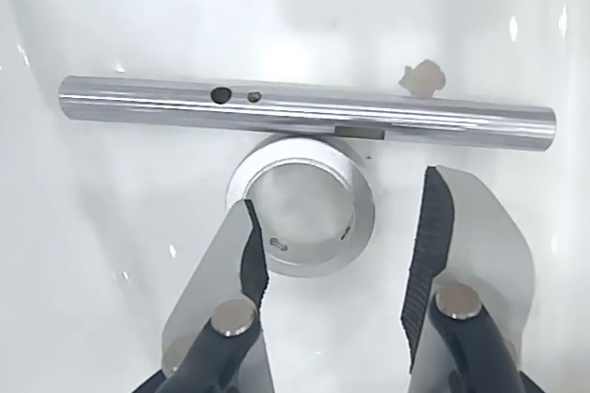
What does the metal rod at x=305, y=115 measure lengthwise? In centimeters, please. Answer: close to 16.5 cm
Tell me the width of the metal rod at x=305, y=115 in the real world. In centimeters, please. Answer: roughly 1.7 cm
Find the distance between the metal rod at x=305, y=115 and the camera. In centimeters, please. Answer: Estimated at 14.9 cm.
